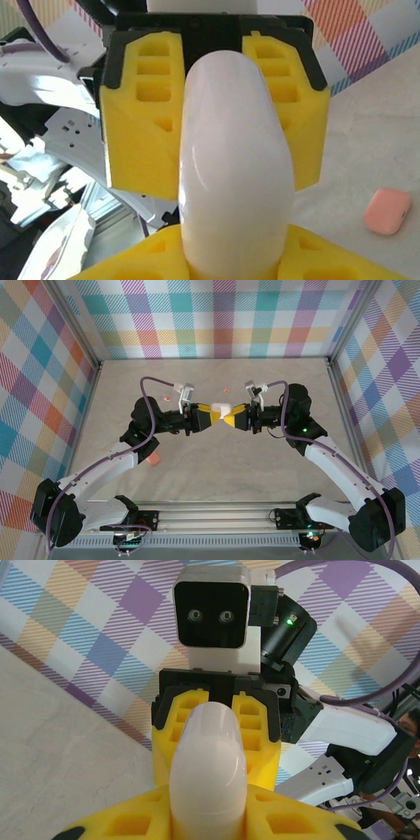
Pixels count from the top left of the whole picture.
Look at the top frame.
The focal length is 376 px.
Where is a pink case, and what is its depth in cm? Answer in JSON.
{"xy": [387, 210], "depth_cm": 44.9}
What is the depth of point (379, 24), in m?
0.73
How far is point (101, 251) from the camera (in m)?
0.83
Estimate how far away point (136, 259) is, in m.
0.07
